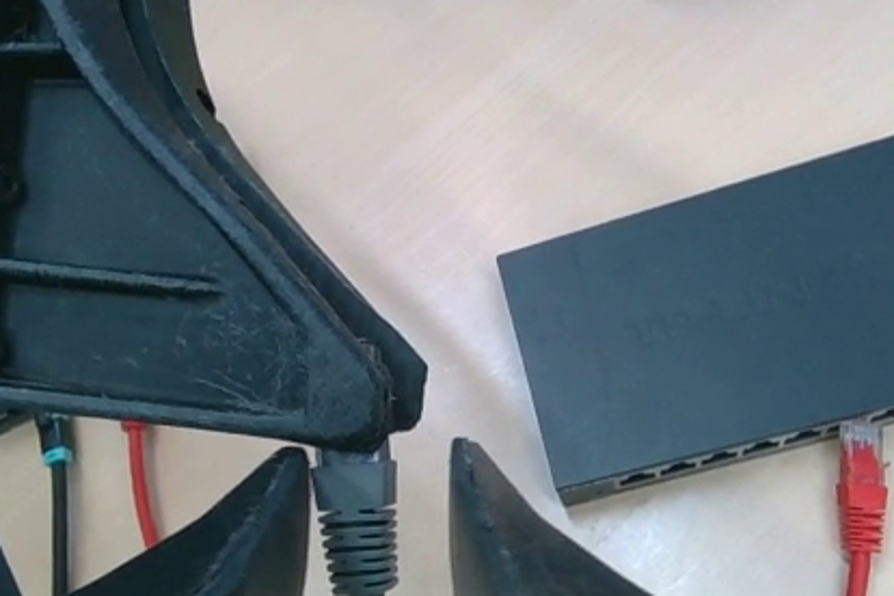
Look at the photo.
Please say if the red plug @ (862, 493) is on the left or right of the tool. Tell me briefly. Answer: From what I can see, right.
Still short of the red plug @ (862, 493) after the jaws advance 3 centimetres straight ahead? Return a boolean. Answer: true
